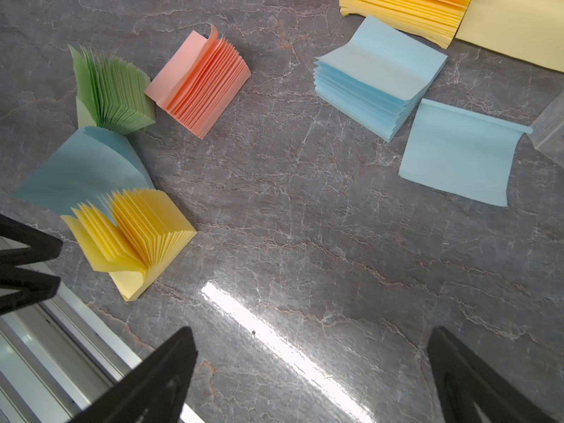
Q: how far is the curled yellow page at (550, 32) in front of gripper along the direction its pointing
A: 17.2 centimetres
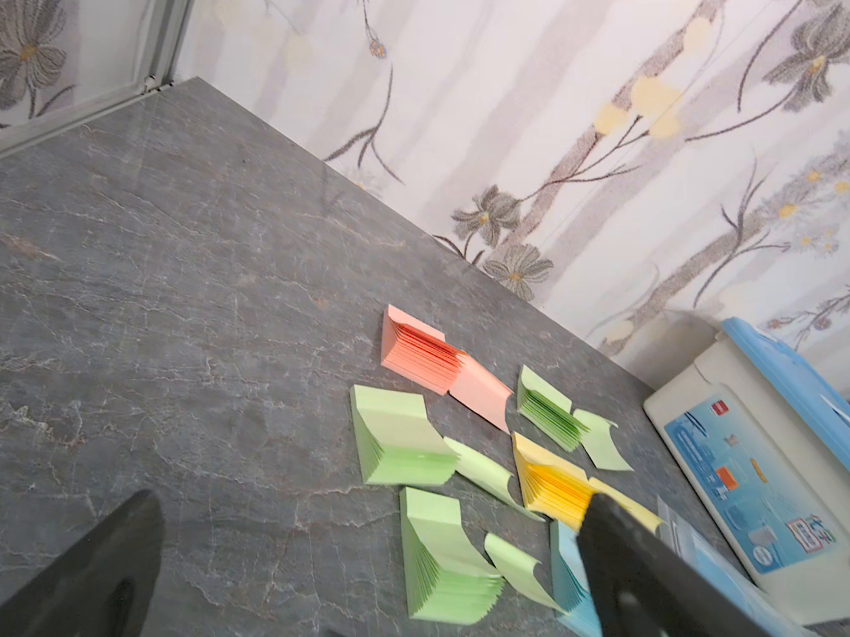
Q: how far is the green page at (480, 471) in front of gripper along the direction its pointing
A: 21.2 centimetres
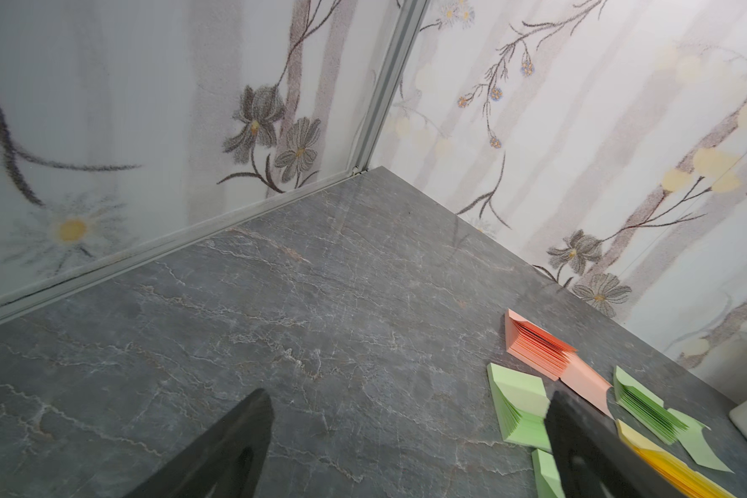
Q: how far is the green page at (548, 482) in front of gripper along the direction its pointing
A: 7.3 centimetres
